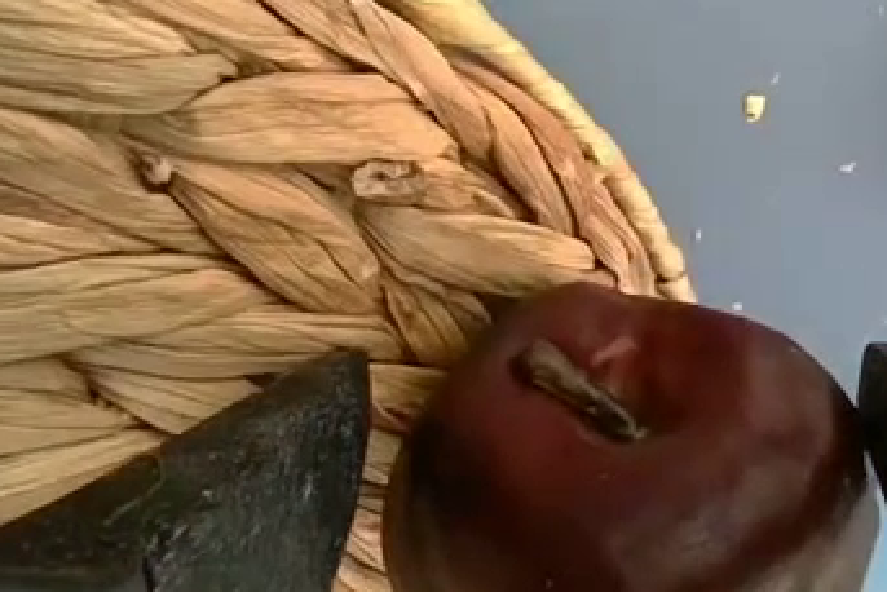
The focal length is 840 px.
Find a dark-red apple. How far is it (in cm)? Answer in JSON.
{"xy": [627, 497], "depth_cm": 9.0}
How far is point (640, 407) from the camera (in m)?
0.100
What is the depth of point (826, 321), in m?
0.232
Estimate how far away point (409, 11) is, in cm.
9.3
